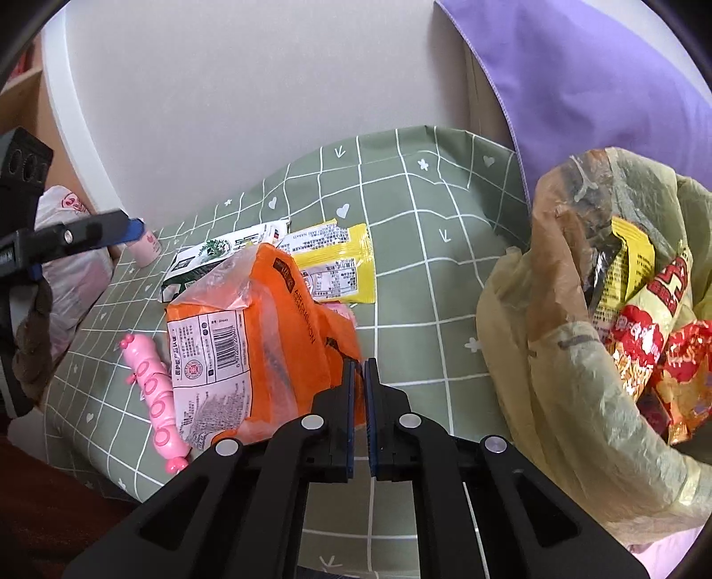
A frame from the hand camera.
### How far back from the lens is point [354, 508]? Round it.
Roughly 5 in

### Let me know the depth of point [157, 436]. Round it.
Roughly 6 in

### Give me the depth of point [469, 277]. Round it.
Roughly 8 in

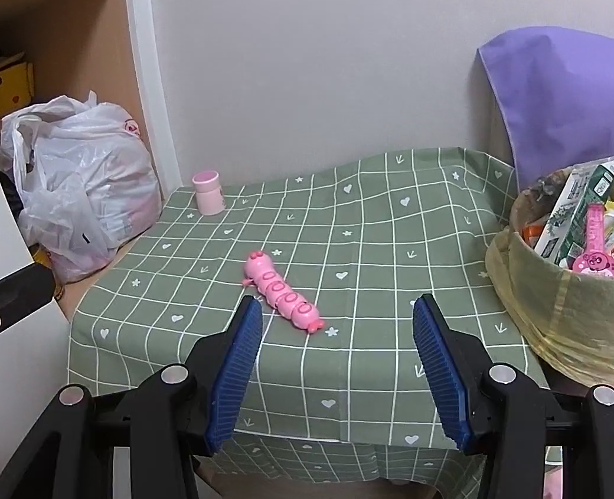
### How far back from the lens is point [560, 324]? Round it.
Roughly 11 in

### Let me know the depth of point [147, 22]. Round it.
Roughly 21 in

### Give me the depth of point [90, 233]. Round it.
Roughly 19 in

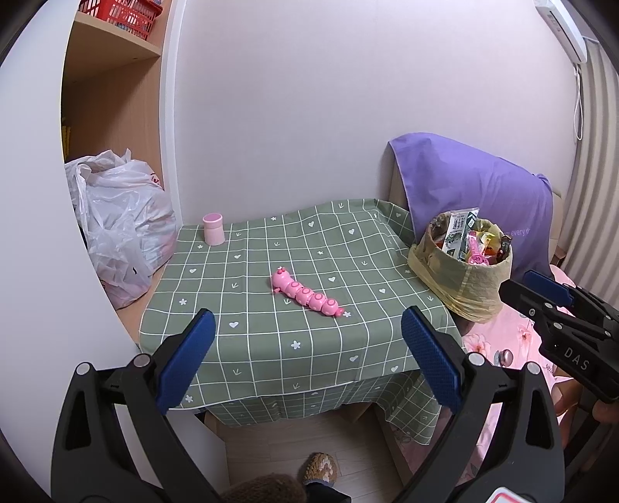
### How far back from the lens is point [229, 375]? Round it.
Roughly 13 in

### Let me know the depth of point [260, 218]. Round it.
Roughly 26 in

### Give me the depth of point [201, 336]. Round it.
Roughly 4 in

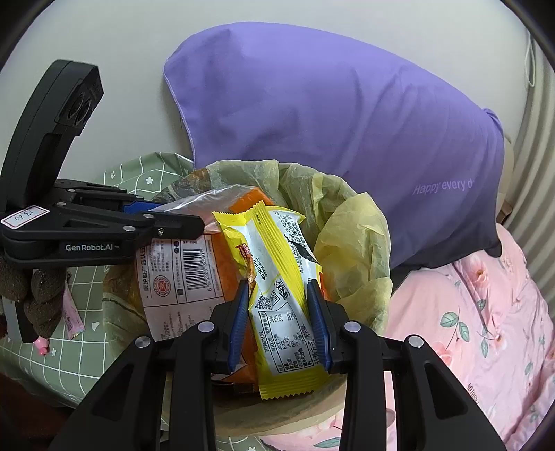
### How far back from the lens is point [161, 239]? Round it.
Roughly 5 in

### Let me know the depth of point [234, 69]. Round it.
Roughly 9 in

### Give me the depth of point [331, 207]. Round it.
Roughly 7 in

